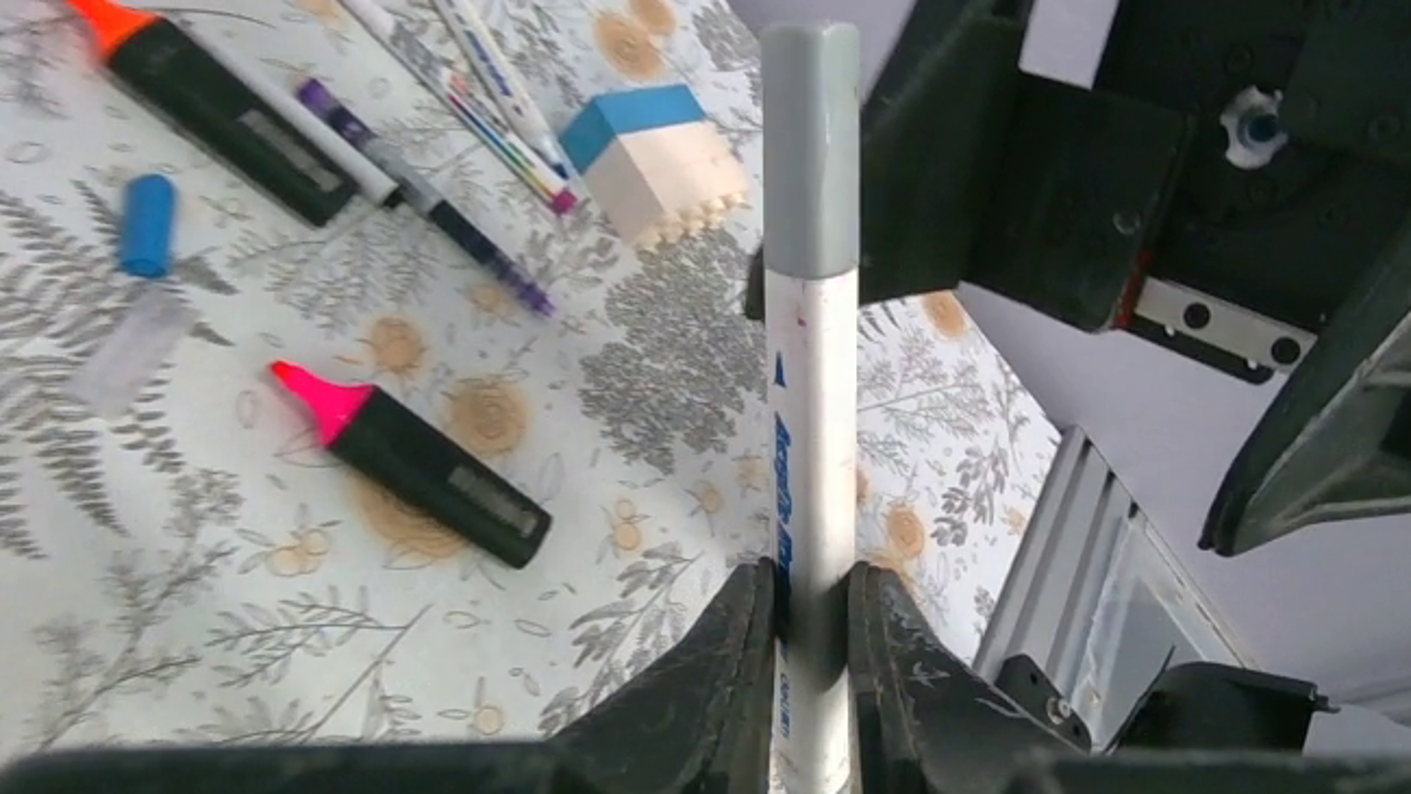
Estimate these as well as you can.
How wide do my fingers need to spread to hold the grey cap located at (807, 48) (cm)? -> Just about 1.2 cm.
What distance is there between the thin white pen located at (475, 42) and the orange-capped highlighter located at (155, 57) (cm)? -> Estimated: 13.3 cm.
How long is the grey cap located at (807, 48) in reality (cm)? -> Somewhere around 3.0 cm.
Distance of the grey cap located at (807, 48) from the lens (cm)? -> Close to 10.9 cm.
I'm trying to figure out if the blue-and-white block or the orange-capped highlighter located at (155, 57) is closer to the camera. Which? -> The orange-capped highlighter is in front.
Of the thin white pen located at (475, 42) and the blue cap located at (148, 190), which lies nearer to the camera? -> It's the blue cap.
